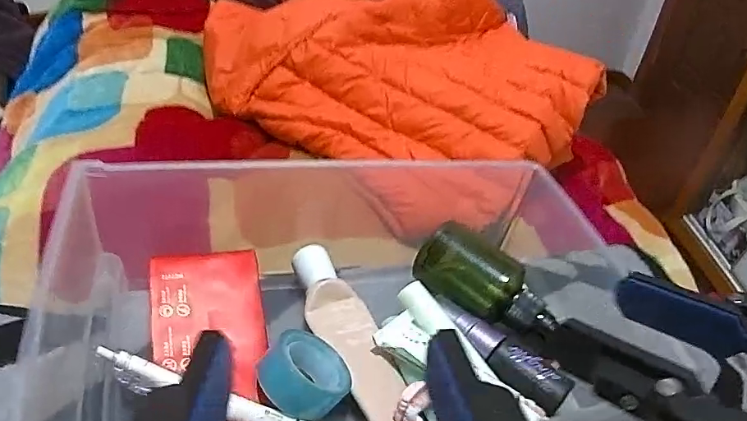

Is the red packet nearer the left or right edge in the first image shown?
left
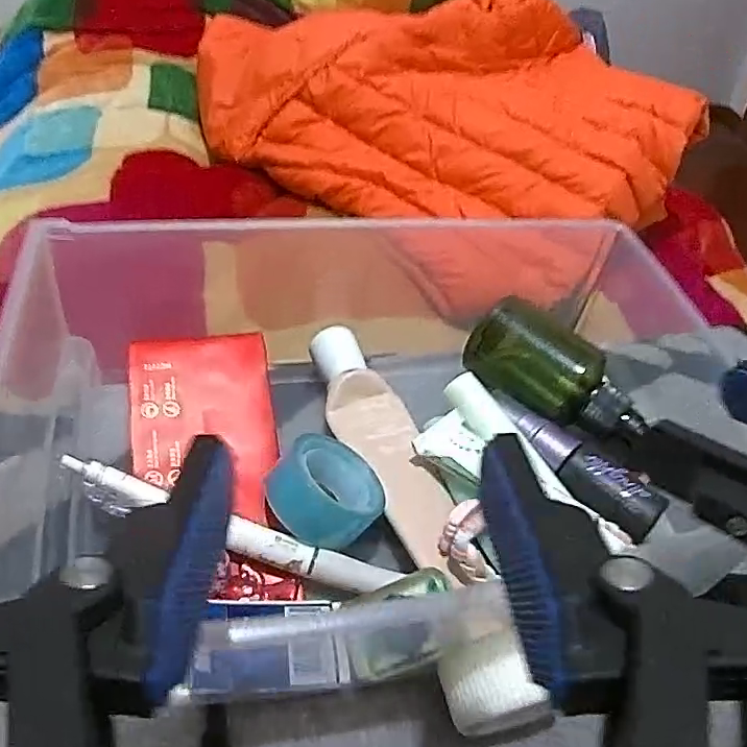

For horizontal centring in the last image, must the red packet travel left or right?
right
